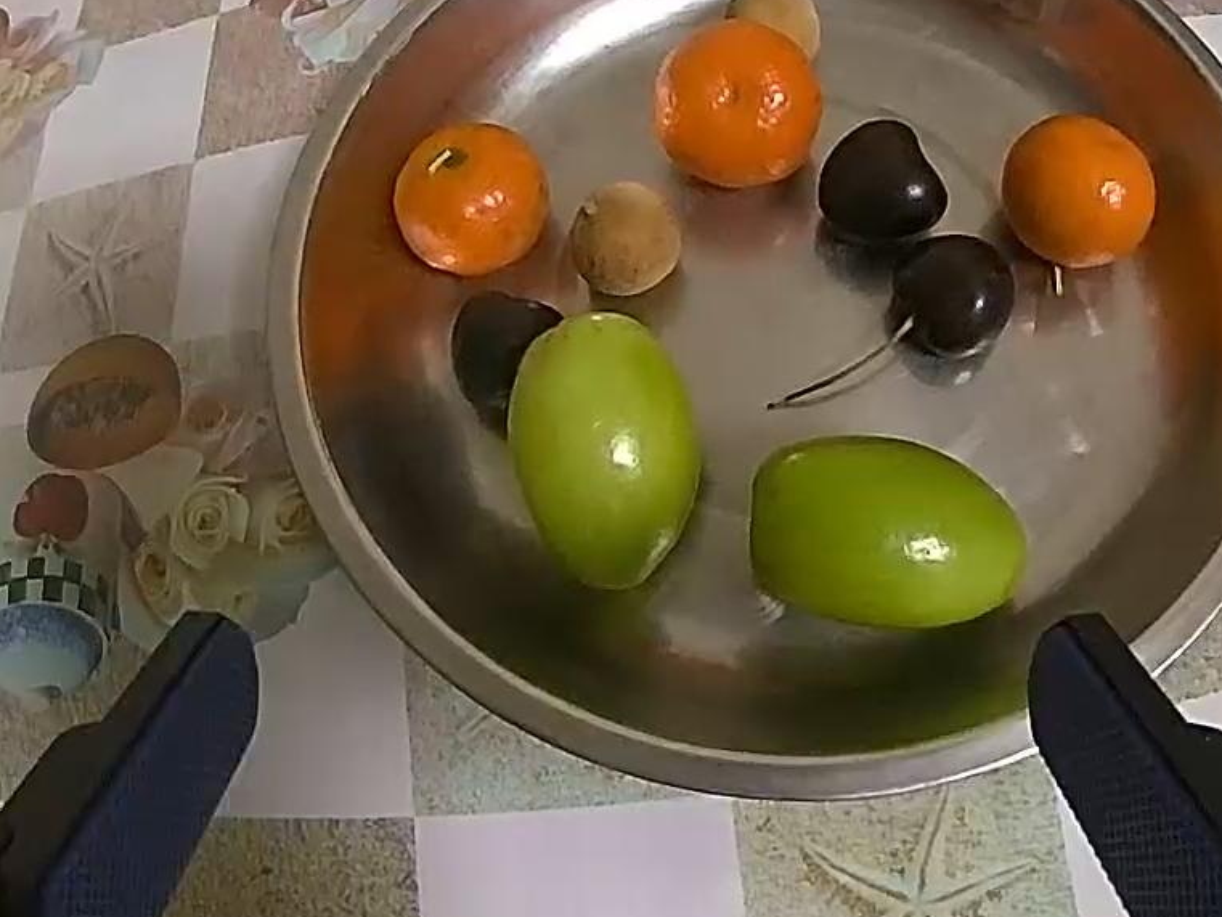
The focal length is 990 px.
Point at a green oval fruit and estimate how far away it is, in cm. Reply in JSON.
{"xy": [885, 532], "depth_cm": 17.0}
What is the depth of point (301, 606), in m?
0.207
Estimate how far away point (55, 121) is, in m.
0.284
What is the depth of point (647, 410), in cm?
18.2
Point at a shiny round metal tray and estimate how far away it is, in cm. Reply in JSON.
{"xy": [1136, 408], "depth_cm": 20.2}
